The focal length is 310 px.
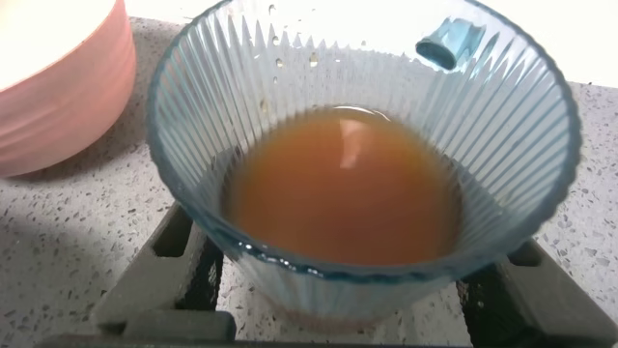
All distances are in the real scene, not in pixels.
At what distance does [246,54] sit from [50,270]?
142 millimetres

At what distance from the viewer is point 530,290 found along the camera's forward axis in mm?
71

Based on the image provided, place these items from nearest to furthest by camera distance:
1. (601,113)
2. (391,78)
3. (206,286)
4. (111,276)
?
(206,286), (391,78), (111,276), (601,113)

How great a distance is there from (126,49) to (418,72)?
0.488ft

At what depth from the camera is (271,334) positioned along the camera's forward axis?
134mm

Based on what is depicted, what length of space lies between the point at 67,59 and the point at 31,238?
0.319ft

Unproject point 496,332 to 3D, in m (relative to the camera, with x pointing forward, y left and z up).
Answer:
(0.076, -0.047, -0.038)

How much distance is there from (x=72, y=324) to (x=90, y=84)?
109 millimetres

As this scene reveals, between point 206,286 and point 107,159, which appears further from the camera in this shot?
point 107,159

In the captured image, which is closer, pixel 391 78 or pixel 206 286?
pixel 206 286

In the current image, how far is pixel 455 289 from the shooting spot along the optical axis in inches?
5.62

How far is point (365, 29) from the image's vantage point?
120 mm

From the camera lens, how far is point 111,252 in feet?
0.51

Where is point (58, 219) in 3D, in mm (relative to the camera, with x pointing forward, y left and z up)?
(167, 134, -23)

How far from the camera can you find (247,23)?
112 mm

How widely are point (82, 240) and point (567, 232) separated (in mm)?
248

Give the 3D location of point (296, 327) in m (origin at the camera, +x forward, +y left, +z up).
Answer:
(0.135, 0.004, -0.064)

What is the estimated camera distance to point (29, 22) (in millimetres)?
207

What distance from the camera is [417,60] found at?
4.71 inches

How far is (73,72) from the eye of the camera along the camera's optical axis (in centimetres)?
13.4

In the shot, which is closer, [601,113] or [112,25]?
[112,25]

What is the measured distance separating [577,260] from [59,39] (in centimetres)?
33.8

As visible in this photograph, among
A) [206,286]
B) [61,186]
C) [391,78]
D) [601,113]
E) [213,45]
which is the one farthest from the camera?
[601,113]
